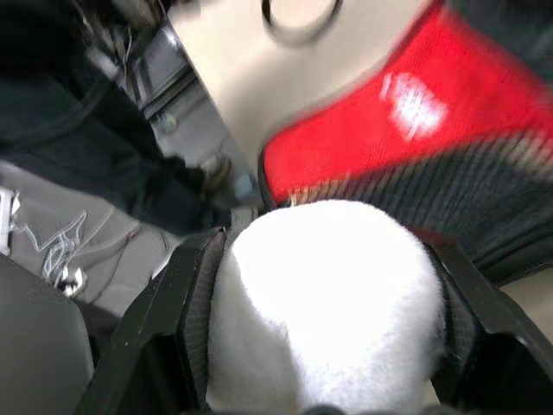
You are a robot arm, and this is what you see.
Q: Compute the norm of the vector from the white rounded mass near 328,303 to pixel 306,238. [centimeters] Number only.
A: 1.7
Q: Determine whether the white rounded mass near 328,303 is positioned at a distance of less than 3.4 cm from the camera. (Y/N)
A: N
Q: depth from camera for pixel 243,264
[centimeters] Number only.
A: 7.8
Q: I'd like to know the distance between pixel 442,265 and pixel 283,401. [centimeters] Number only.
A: 4.3
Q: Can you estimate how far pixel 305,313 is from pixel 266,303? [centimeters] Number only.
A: 0.8
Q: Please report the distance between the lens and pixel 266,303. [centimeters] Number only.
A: 7.2
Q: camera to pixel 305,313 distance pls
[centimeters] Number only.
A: 6.9
